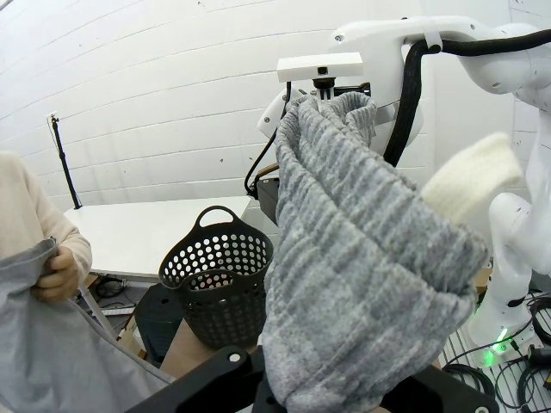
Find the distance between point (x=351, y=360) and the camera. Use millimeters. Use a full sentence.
Looking through the camera, point (x=351, y=360) is about 71mm away.
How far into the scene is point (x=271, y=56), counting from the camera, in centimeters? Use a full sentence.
Point (x=271, y=56) is at a depth of 147.9cm.
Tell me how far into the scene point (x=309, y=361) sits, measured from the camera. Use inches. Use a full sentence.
Point (x=309, y=361) is at a depth of 3.0in.
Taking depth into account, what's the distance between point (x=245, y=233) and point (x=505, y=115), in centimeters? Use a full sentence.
The segment joining point (x=245, y=233) and point (x=505, y=115) has a length of 160.5cm.
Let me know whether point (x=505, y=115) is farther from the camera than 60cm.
Yes
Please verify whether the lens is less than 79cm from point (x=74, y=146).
No
